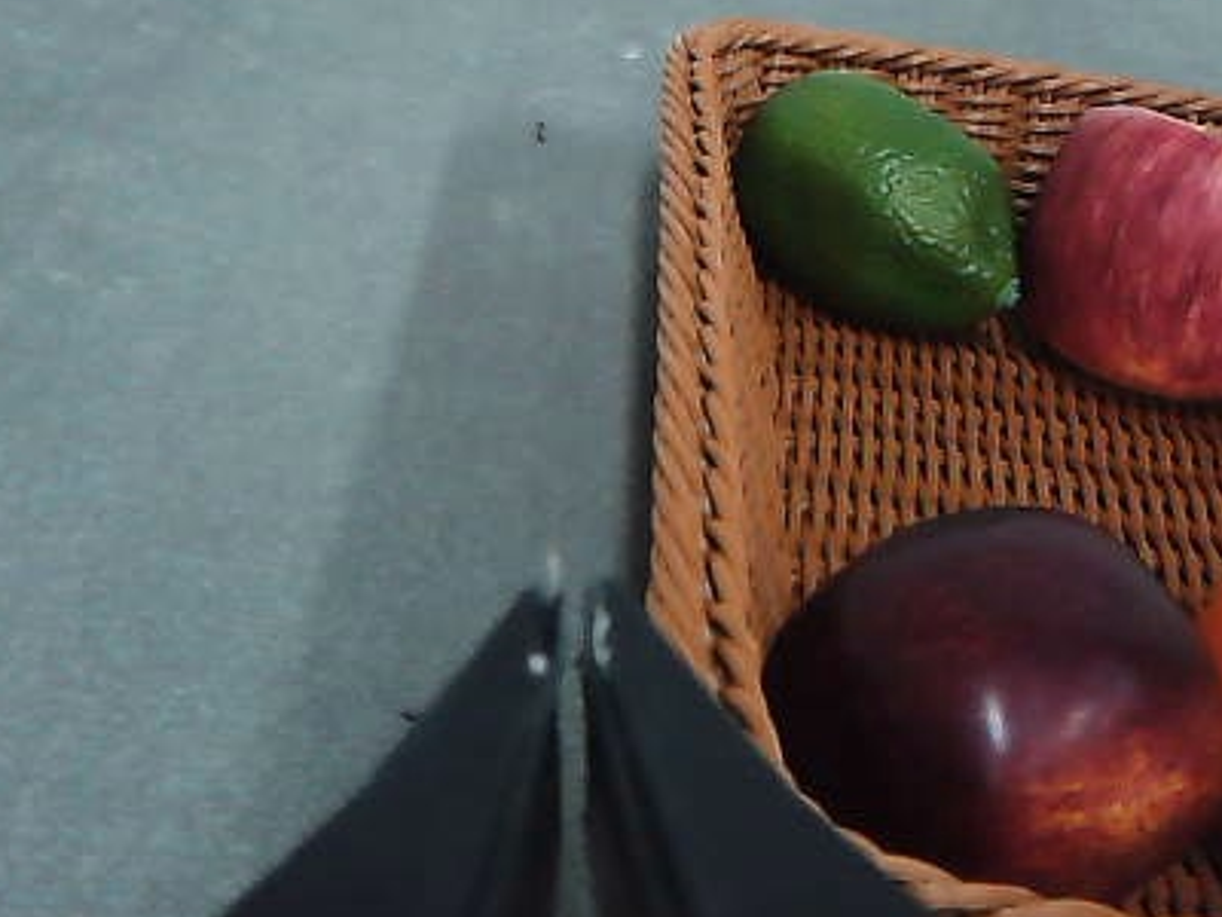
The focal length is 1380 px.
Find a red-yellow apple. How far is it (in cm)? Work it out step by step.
Location: (1180, 239)
Edge pixels: (1147, 389), (1207, 130)
Apparent size = √((1207 − 1147)² + (389 − 130)²) = 266 px
Real size ≈ 6.4 cm
Depth = focal length × real size / apparent size = 1380 × 6.4 / 266 = 33.2 cm
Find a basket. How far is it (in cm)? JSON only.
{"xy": [814, 432], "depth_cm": 33.3}
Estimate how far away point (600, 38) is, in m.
0.554
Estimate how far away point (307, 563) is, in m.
0.288
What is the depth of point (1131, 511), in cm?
32.7
